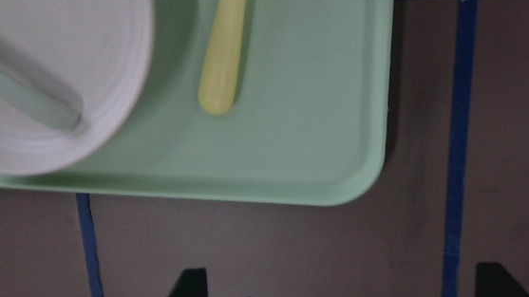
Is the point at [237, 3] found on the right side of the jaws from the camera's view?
no
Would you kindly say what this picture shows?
It shows a pale green tray holding a yellow handle-like object and part of a round, whitish-pink dish, all on a dark brownish surface with blue lines.
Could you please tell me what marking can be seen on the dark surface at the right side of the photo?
A blue stripe, which looks like tape, runs up and down the surface there.
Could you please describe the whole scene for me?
A pale green tray with rounded corners sits on a dark brownish surface that has blue lines on it. A round, pale pinkish dish with a greyish-green handle-like object in it is at the upper left, and a long yellow object lies on the tray beside it. Dark tips, probably the gripper's, poke in at the bottom edge of the somewhat blurry view.
